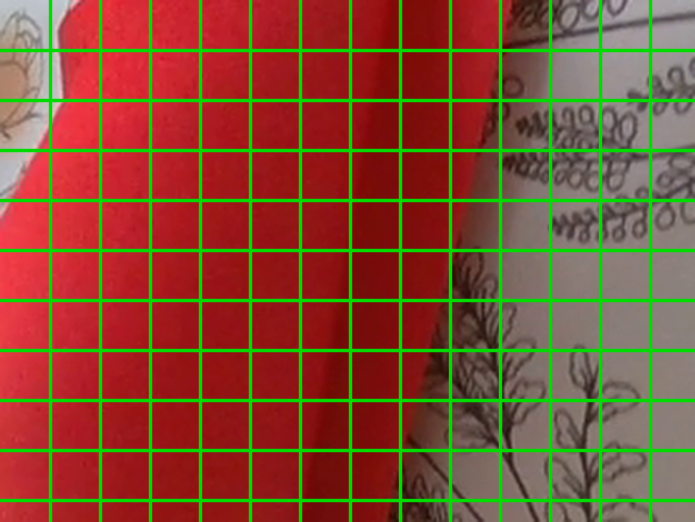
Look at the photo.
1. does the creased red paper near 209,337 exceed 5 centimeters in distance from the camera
yes
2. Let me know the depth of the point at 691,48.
8.5 centimeters
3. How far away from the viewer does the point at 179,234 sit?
9.0 centimeters
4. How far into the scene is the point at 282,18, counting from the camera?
8.9 centimeters
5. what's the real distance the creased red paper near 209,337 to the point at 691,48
4.8 centimeters
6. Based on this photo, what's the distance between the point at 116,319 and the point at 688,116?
5.3 centimeters
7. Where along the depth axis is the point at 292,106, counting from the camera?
9.1 centimeters
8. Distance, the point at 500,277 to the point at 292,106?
2.6 centimeters
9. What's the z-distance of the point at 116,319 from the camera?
9.1 centimeters
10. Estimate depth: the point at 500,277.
9.7 centimeters
